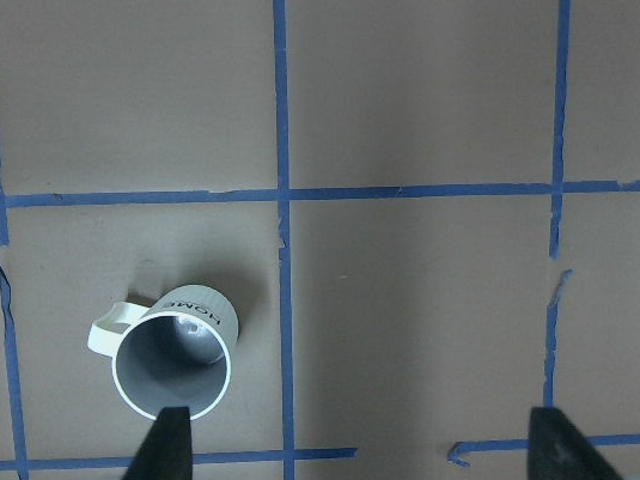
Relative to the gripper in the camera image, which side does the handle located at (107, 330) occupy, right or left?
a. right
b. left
b
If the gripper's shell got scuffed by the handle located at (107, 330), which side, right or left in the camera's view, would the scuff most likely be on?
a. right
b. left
b
